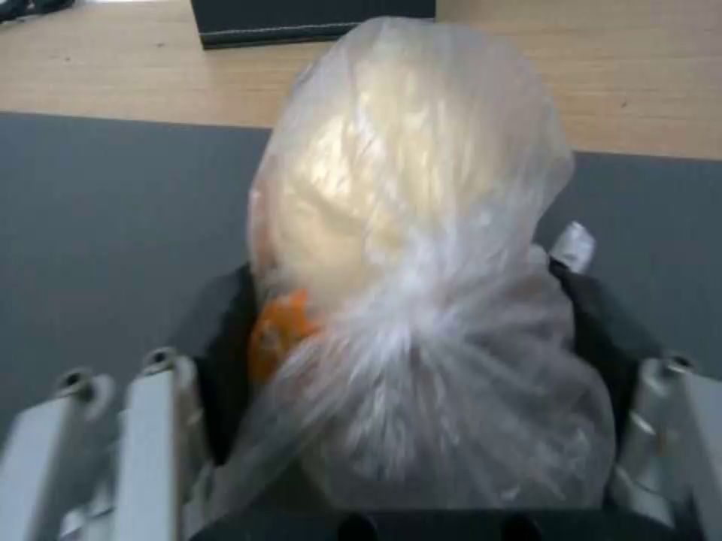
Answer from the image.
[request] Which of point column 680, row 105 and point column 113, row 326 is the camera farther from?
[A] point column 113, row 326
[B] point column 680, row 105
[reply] [B] point column 680, row 105
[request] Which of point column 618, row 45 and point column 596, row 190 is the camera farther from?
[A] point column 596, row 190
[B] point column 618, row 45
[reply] [B] point column 618, row 45
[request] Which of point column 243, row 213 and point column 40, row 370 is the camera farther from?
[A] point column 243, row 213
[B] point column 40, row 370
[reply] [A] point column 243, row 213
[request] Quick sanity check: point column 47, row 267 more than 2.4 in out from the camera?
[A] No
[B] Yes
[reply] [B] Yes
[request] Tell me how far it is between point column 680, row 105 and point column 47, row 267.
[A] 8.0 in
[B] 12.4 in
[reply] [B] 12.4 in
